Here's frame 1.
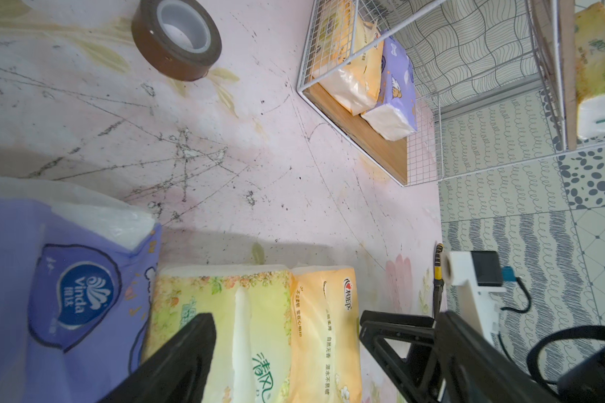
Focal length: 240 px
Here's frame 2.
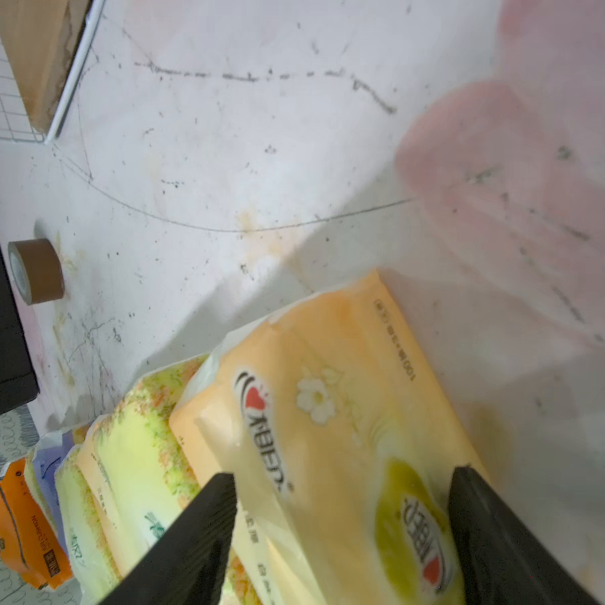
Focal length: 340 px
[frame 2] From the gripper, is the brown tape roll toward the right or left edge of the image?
Left.

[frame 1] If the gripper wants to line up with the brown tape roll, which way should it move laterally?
Left.

